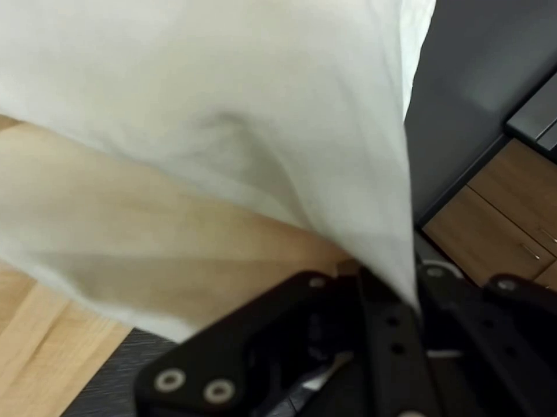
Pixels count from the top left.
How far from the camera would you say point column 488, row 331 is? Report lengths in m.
0.09 m.

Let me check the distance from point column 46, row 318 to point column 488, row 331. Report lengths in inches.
The distance is about 13 in.

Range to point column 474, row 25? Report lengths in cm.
Roughly 156 cm from the viewpoint.

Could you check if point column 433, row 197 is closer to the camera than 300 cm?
Yep

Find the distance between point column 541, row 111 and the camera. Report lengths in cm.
Close to 197 cm.

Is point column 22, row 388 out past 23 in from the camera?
Nope

